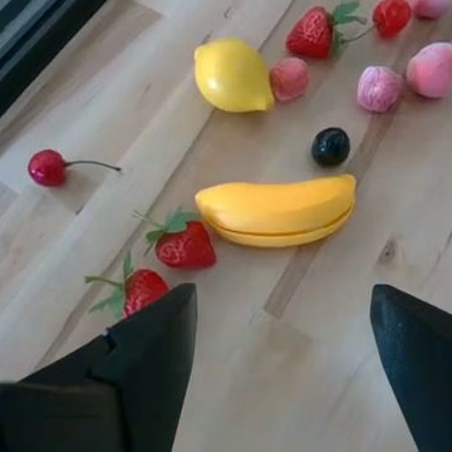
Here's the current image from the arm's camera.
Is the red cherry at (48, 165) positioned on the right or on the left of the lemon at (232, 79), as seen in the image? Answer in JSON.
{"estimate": "left"}

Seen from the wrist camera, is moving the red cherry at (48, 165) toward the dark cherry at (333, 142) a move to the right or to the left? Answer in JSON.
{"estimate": "right"}

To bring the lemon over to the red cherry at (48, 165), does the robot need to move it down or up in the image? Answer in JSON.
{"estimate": "down"}

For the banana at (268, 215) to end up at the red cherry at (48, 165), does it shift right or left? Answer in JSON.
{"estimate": "left"}

